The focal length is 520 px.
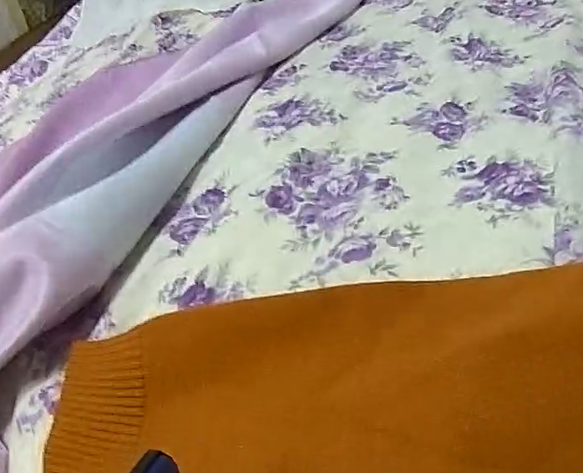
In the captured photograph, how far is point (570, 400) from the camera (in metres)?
0.138

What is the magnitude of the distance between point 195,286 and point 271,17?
0.348 metres

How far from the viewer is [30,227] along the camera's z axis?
0.229 meters

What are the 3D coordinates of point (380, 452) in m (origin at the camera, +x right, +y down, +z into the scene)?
(0.026, 0.067, 0.149)

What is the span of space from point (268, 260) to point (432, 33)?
0.272 m

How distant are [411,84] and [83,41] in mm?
586

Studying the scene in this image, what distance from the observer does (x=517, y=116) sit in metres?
0.286

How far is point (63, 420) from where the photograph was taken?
0.192 metres

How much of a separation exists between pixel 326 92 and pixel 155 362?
0.770ft

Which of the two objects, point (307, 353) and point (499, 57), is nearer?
point (307, 353)

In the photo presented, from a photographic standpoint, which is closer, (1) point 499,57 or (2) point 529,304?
(2) point 529,304

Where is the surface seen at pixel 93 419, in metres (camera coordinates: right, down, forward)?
(-0.084, 0.070, 0.191)

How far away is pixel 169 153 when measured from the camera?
30.6 cm

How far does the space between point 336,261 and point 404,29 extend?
28.3 centimetres

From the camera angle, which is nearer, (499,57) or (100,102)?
(499,57)

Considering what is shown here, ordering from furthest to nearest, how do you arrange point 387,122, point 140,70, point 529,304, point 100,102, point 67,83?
point 67,83, point 140,70, point 100,102, point 387,122, point 529,304

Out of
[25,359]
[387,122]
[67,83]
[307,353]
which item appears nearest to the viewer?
[307,353]

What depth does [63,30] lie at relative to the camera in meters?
0.761

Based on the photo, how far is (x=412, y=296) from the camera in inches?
7.36

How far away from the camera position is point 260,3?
51.4cm

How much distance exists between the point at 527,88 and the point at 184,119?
8.99 inches

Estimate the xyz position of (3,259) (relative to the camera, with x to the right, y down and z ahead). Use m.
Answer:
(-0.136, 0.006, 0.214)

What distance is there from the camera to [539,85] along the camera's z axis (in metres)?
0.303
